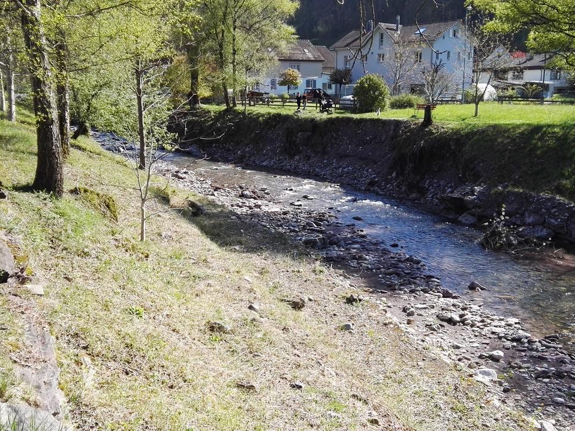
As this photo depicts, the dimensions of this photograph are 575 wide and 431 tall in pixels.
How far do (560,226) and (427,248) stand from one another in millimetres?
5237

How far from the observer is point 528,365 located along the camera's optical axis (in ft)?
31.2

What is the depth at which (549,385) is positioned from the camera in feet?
29.1

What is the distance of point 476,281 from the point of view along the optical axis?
13.6 m

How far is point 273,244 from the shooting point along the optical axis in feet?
50.5

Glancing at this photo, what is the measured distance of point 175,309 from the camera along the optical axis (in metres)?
8.25

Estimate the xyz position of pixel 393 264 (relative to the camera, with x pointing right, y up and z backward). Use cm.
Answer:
(331, -151, -1490)

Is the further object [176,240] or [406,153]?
[406,153]

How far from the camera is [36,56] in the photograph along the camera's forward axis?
10485 millimetres

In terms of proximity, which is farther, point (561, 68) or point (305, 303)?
point (561, 68)

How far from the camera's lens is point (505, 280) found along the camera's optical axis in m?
13.8

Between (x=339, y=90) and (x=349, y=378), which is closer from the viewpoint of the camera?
(x=349, y=378)

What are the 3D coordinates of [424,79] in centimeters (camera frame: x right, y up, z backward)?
(1103, 1098, -3849)

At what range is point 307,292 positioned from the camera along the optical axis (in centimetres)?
1170

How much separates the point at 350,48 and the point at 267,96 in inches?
1723

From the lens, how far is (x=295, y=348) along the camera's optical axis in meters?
8.11

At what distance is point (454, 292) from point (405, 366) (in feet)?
16.2

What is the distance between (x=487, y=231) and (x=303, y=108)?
23.0m

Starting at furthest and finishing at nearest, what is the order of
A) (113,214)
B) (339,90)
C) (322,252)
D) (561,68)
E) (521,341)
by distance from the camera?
(339,90) → (561,68) → (322,252) → (113,214) → (521,341)

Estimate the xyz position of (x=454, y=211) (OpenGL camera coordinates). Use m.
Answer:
(7.36, 0.19, -20.98)

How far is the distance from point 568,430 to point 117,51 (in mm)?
17202

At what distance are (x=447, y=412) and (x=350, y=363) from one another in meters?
1.75

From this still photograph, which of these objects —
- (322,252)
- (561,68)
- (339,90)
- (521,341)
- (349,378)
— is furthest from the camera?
(339,90)
